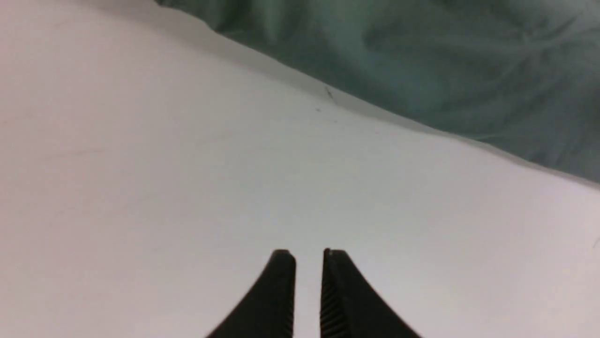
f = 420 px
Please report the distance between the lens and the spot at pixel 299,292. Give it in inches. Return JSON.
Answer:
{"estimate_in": 10.9}
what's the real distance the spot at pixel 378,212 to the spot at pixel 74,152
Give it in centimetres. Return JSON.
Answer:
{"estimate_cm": 18.9}
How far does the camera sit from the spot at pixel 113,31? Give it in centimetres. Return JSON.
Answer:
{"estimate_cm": 20.3}
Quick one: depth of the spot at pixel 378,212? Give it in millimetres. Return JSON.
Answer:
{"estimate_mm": 293}
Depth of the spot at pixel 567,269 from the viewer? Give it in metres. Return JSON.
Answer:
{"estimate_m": 0.409}
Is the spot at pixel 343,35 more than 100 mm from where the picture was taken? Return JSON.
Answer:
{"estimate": true}
